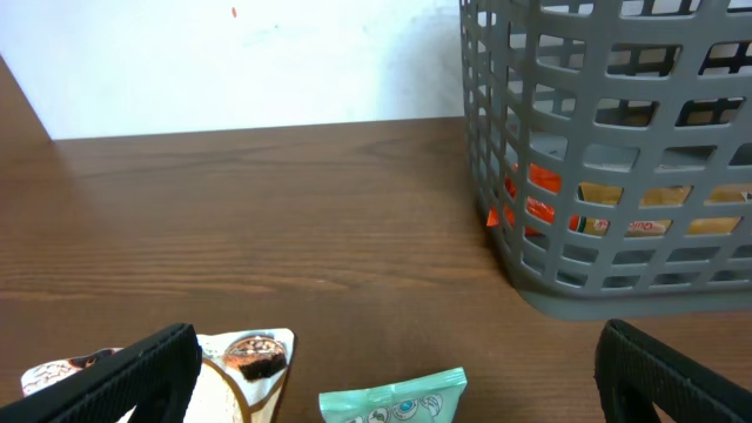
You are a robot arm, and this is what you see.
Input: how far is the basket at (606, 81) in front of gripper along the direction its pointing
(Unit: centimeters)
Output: 9.8
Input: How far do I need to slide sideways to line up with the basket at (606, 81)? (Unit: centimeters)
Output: right 9.7
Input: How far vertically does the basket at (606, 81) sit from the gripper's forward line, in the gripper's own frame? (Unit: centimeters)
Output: up 5.1
